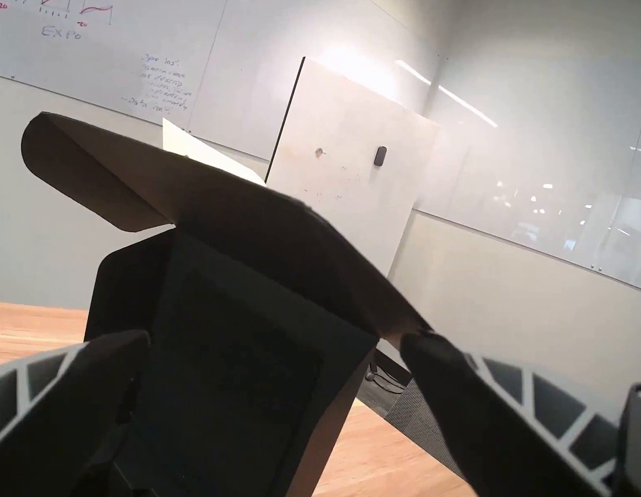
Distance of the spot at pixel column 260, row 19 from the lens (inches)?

83.1 inches.

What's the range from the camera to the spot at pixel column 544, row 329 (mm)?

2316 millimeters.

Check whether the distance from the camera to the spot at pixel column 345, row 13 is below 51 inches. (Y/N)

N.

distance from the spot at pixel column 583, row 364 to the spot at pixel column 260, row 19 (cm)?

261.4 centimeters.

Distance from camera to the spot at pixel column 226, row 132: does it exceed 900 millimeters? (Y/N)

Y.

